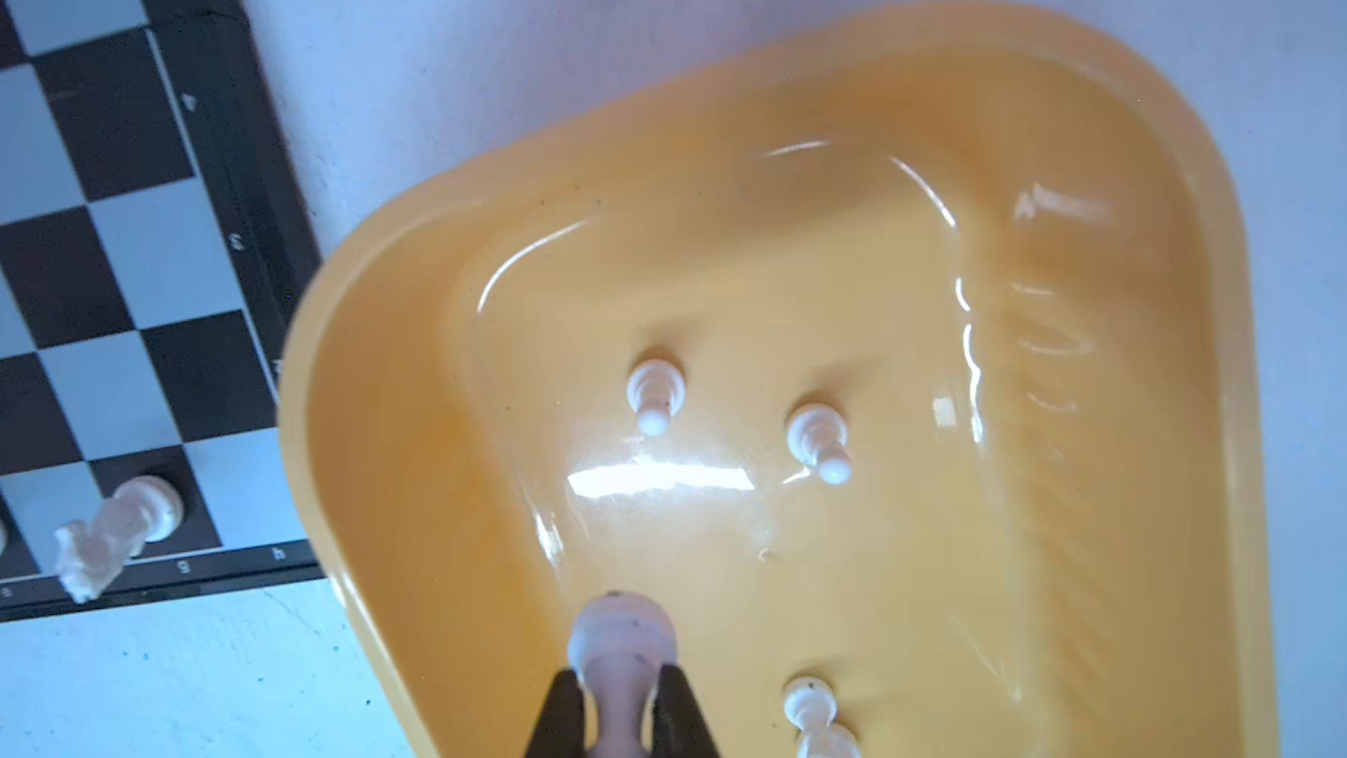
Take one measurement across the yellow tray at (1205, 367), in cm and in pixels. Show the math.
Actual span ≈ 16.4 cm
Opposite edges: (298, 502), (1258, 445)
Span in the image = sqrt((1258 - 298)^2 + (502 - 445)^2) = 962 px
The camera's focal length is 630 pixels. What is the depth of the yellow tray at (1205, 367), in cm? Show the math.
Depth = focal length * actual span / span in the image = 630 * 16.4 / 962 = 10.7 cm
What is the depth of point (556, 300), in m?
0.168
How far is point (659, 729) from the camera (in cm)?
8.0
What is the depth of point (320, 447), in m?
0.119
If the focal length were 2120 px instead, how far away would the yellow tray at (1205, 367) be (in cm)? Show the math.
Depth = focal length * actual span / span in the image = 2120 * 16.4 / 962 = 36.1 cm
